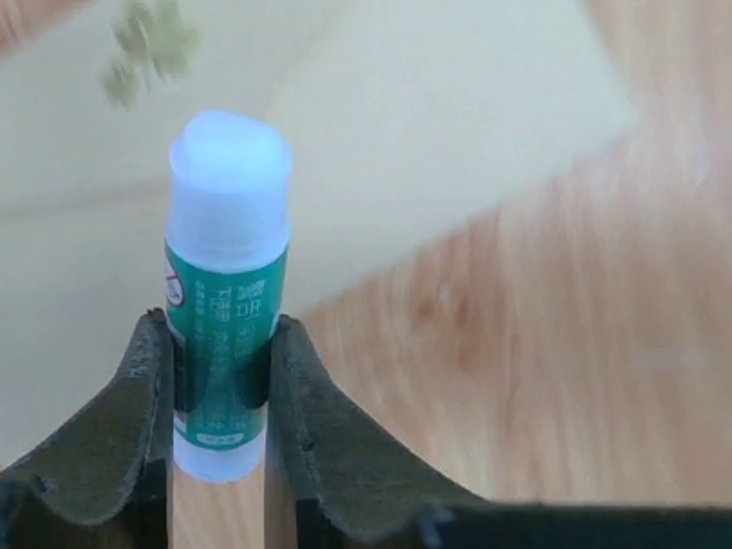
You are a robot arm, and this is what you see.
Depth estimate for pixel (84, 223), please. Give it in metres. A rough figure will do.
About 0.22 m

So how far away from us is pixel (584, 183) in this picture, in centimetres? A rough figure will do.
About 23 cm

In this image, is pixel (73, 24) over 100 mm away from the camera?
Yes

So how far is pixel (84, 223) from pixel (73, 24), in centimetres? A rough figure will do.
About 6 cm

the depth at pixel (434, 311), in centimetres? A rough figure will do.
About 24 cm

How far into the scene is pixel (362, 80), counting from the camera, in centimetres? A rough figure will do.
About 22 cm

